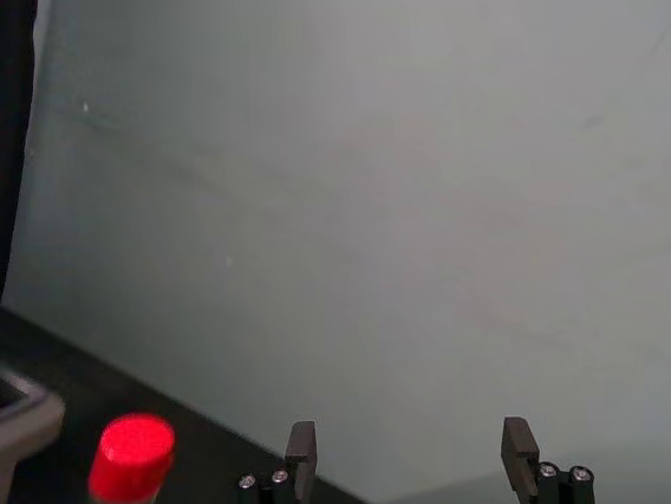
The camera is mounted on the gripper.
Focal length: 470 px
Work out how far the cap at 132,463 is from the camera's viewpoint. (in centimetres) A rough figure will do.
The estimated depth of the cap at 132,463 from the camera is 19 cm.
Can I get the width of the cap at 132,463? (in centimetres) A rough figure will do.
The width across the cap at 132,463 works out to 3 cm.
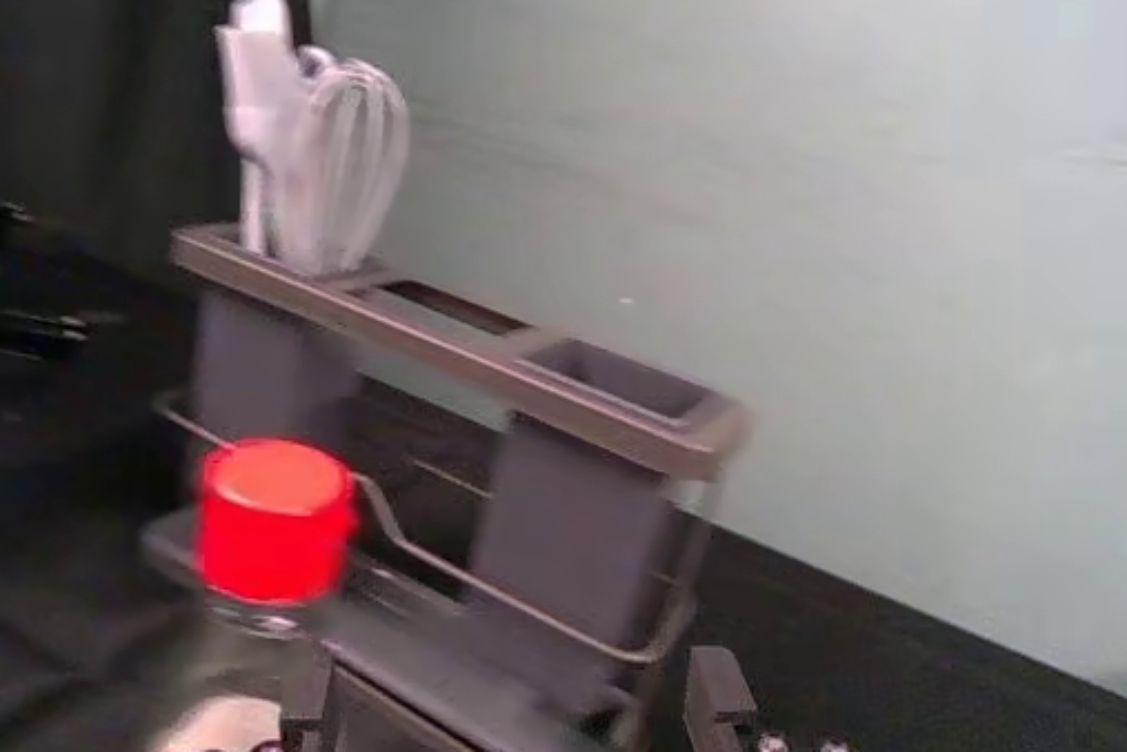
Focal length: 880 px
Work out how far the cap at 278,499 is from the camera's viewpoint. (in centimetres) A rough figure will do.
The estimated depth of the cap at 278,499 from the camera is 17 cm.
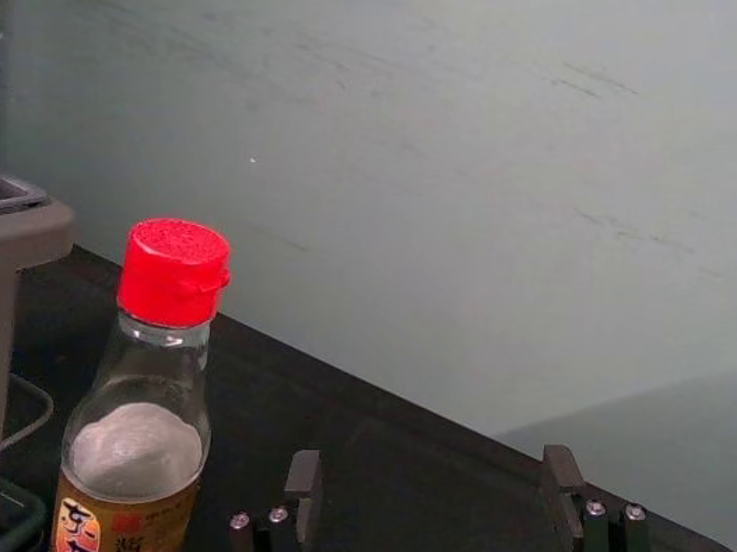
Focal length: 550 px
Work out how far the cap at 175,276 is from the camera's viewpoint. (in centimetres) A rough figure will do.
The estimated depth of the cap at 175,276 from the camera is 15 cm.
